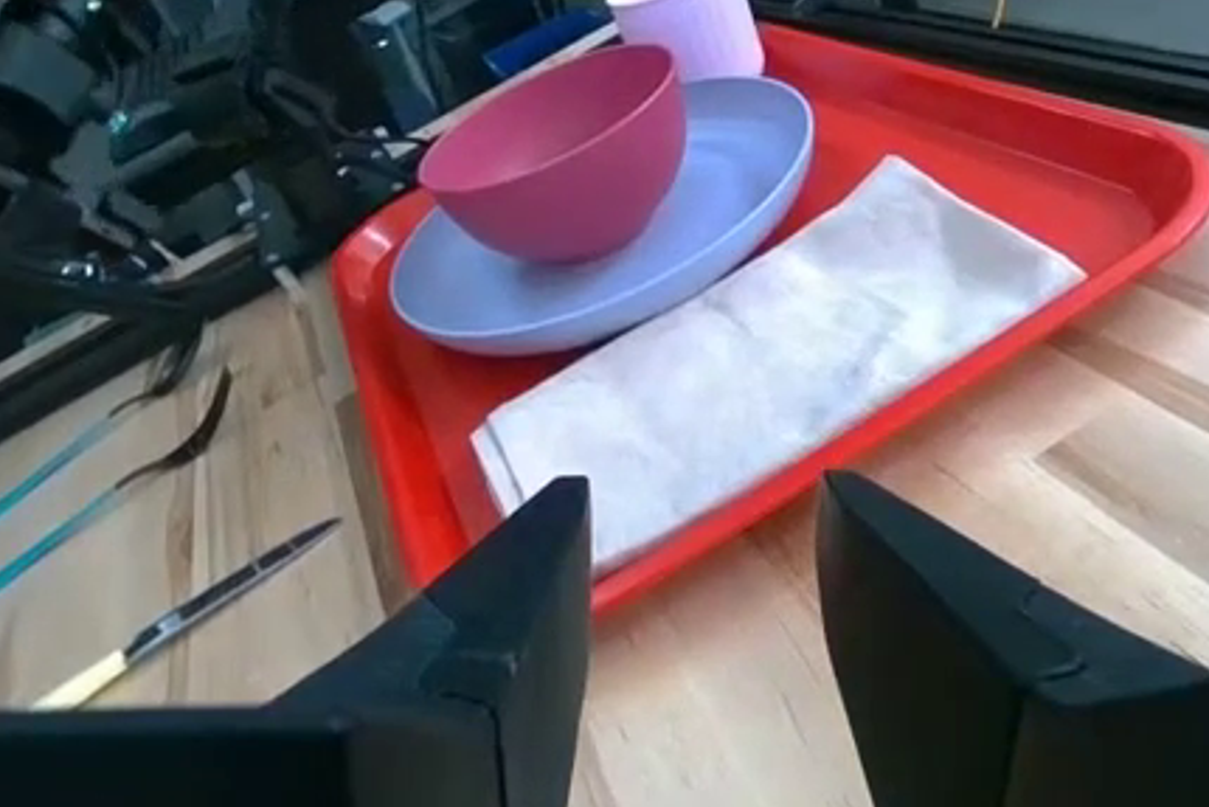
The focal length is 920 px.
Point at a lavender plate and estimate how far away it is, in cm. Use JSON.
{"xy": [493, 305], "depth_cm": 49.9}
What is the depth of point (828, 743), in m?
0.250
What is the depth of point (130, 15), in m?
0.566
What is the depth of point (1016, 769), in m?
0.060
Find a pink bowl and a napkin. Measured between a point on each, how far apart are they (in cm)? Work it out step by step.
Pink bowl: pixel (549, 172), depth ~ 42.2 cm
Napkin: pixel (743, 378), depth ~ 36.9 cm
Gap across the image ~ 12.4 cm
Depth gap = 42.2 - 36.9 = 5.3 cm
Straight-line distance = sqrt(gap across the image**2 + depth gap**2) = sqrt(12.4**2 + 5.3**2) = 13.5 cm
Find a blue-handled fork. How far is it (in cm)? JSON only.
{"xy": [167, 375], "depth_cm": 63.0}
